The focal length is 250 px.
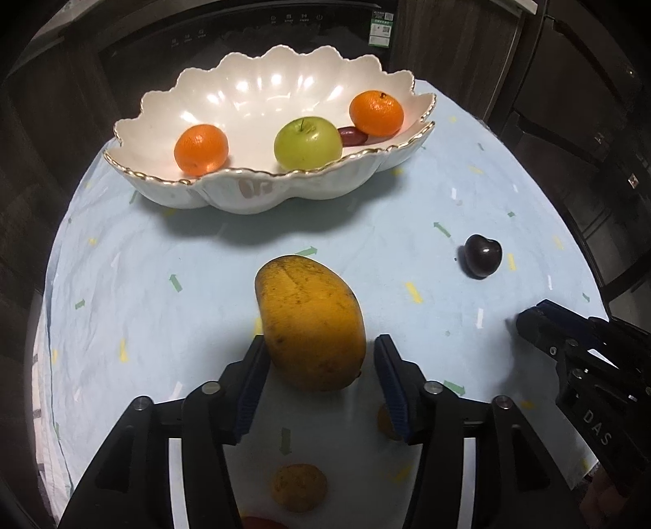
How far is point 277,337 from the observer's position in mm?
106

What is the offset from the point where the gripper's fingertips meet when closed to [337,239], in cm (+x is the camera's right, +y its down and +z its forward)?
(1.0, -5.9, 3.3)

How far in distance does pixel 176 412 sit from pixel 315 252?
12.0 centimetres

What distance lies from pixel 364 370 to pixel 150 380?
12.6cm

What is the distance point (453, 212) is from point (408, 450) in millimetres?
173

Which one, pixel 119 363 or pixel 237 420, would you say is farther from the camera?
pixel 119 363

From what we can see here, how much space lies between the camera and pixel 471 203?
0.605 feet

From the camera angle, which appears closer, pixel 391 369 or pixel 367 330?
pixel 391 369

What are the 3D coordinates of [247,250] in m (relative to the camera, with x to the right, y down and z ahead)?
(-0.048, -0.017, 0.158)

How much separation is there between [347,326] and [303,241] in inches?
2.95

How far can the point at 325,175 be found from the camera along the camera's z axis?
112 mm

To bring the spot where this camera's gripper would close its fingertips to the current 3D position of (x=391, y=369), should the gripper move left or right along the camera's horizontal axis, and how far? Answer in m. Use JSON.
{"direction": "right", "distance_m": 0.027}

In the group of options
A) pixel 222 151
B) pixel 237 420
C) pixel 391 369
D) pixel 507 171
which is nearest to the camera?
pixel 237 420

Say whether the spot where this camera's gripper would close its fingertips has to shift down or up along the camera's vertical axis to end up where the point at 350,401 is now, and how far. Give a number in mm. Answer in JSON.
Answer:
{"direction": "down", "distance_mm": 29}

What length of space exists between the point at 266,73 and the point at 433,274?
298 mm

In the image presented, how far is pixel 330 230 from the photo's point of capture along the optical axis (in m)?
0.167

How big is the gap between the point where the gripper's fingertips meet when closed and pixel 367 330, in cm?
2.7

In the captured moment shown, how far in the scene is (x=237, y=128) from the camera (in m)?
0.219

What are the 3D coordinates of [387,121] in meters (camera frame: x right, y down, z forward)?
(0.053, -0.125, 0.171)

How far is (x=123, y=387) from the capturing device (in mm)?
110

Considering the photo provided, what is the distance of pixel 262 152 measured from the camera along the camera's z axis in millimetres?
198

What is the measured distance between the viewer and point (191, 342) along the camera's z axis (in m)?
0.129

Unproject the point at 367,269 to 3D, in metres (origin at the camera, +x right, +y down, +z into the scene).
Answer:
(0.028, -0.004, 0.154)

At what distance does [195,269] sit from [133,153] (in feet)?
0.403

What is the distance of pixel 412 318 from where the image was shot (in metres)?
0.139

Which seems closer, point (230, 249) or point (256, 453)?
point (256, 453)

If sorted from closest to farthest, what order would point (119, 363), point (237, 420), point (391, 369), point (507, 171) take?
1. point (237, 420)
2. point (391, 369)
3. point (119, 363)
4. point (507, 171)
